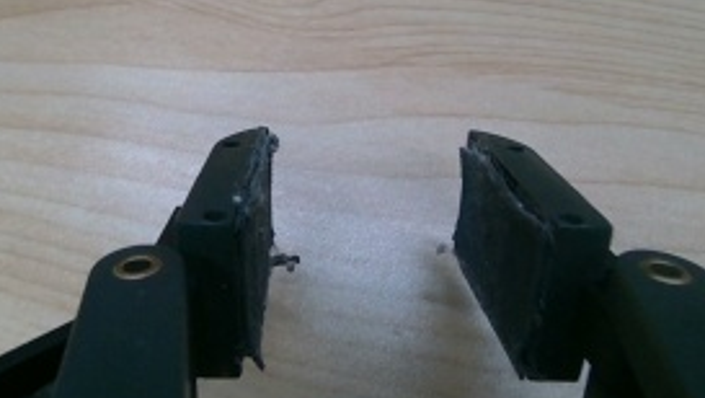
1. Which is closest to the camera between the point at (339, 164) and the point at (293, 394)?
point at (293, 394)
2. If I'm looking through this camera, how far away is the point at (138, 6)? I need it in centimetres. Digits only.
15
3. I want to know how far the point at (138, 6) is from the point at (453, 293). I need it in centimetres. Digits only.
11
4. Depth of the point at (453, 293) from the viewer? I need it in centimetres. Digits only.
12
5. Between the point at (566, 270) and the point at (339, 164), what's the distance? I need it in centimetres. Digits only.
6
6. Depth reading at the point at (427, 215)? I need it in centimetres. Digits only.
12
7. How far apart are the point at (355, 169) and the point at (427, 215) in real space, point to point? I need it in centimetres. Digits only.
2
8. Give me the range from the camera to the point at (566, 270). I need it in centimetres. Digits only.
7
